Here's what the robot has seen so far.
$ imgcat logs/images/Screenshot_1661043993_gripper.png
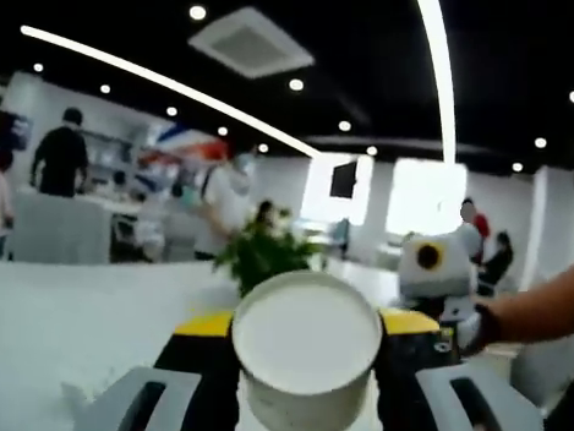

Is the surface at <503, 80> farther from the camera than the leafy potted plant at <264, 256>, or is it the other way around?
the surface at <503, 80>

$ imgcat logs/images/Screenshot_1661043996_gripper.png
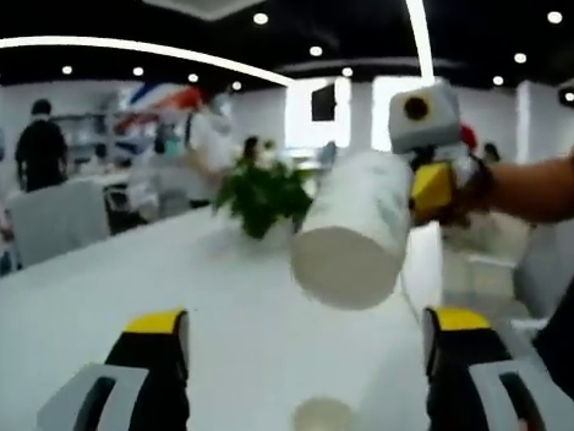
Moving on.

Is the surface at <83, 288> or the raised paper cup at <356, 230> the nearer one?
the raised paper cup at <356, 230>

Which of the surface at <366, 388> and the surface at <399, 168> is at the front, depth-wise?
the surface at <399, 168>

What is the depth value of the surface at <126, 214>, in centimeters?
245 centimeters

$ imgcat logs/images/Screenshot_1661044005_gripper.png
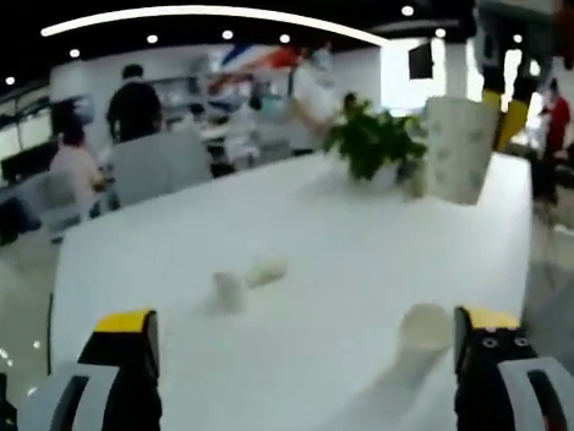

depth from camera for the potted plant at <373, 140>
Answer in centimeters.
74 centimeters

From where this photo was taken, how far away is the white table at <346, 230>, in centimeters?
67 centimeters

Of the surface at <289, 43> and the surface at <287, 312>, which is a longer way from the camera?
the surface at <289, 43>

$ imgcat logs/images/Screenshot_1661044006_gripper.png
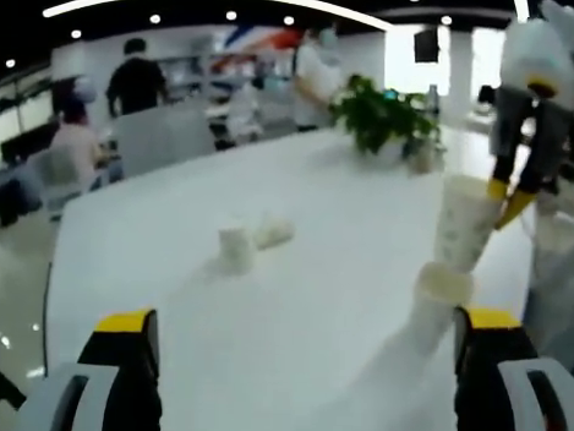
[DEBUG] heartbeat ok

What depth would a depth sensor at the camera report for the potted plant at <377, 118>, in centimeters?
74 centimeters

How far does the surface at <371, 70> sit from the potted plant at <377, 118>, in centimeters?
622 centimeters

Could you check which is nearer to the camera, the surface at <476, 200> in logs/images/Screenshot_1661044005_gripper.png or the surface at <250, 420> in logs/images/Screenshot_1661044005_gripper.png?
the surface at <476, 200> in logs/images/Screenshot_1661044005_gripper.png

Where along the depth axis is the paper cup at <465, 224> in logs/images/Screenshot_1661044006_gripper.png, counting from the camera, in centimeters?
19 centimeters

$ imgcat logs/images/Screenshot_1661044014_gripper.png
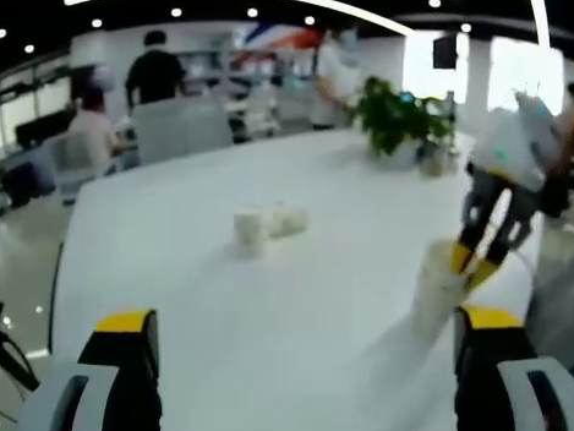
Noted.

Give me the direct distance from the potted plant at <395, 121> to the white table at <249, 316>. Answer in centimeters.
73 centimeters

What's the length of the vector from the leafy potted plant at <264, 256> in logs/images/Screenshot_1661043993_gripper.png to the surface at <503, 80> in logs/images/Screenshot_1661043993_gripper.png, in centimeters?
321 centimeters

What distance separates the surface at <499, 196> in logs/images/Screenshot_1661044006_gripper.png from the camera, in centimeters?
17 centimeters

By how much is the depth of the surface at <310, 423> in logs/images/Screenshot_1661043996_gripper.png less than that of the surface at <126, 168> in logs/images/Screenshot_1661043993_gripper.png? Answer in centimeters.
414 centimeters

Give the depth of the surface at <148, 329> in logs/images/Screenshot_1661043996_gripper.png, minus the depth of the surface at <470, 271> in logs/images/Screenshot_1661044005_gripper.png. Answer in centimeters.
-36 centimeters

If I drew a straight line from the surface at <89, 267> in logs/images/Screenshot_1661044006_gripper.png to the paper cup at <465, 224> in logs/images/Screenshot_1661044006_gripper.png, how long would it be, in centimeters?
64 centimeters

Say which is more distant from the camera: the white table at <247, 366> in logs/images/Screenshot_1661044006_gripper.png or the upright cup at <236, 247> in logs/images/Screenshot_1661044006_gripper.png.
the upright cup

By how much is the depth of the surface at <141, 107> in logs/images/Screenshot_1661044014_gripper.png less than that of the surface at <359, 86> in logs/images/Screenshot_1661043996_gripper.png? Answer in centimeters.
437 centimeters

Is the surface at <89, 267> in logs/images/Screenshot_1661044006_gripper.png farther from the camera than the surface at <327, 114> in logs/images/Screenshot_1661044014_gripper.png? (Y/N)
N

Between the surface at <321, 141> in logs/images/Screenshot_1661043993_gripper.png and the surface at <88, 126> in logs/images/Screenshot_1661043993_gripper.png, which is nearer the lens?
the surface at <88, 126> in logs/images/Screenshot_1661043993_gripper.png

